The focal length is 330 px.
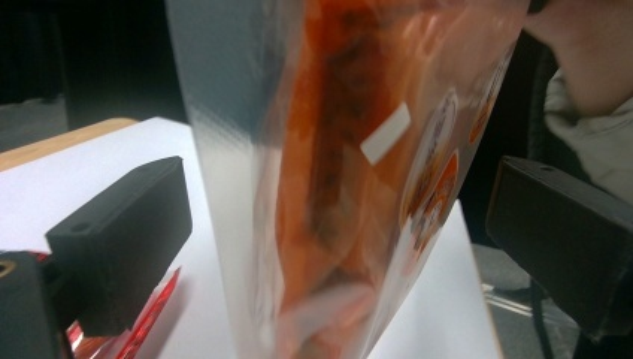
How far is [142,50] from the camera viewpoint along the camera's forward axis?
1113 mm

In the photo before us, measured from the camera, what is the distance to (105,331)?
0.208 feet

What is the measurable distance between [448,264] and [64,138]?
53.5 centimetres

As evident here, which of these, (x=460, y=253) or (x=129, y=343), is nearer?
(x=129, y=343)

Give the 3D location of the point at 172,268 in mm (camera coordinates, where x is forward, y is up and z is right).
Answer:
(270, -74, -121)

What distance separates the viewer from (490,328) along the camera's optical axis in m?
0.276

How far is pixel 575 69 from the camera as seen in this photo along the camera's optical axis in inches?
8.96

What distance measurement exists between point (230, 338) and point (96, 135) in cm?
41.3

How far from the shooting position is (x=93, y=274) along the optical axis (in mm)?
59

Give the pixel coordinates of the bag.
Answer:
(336, 171)

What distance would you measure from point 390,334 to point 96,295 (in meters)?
0.238

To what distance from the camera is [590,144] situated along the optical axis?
24.9cm

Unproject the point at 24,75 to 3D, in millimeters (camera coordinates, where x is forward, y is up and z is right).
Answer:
(1905, 615, -1727)

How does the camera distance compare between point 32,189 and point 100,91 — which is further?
point 100,91

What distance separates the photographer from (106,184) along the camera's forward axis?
356mm

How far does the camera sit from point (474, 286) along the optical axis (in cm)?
31.9

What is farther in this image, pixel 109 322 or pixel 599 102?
pixel 599 102

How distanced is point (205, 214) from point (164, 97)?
97.4 cm
